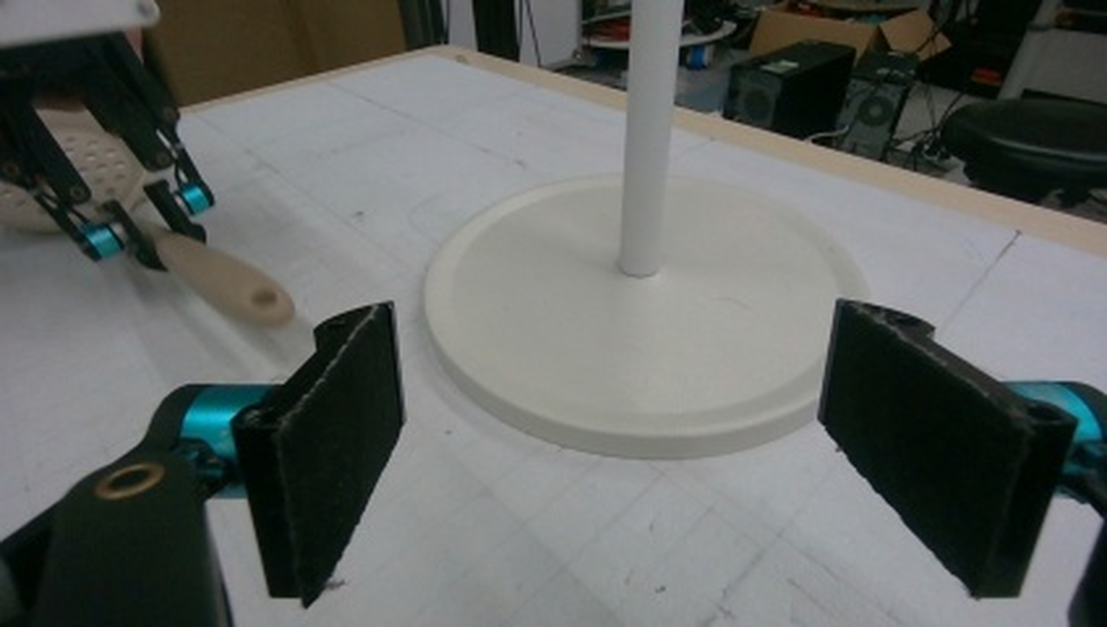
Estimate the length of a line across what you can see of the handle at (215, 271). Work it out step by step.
Actual size ≈ 2.2 cm
Edges: (204, 295), (225, 253)
Size in pixels = sqrt((225 - 204)^2 + (295 - 253)^2) = 47 px
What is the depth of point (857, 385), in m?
0.09
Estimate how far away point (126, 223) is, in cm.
26.7
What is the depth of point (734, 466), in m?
0.19
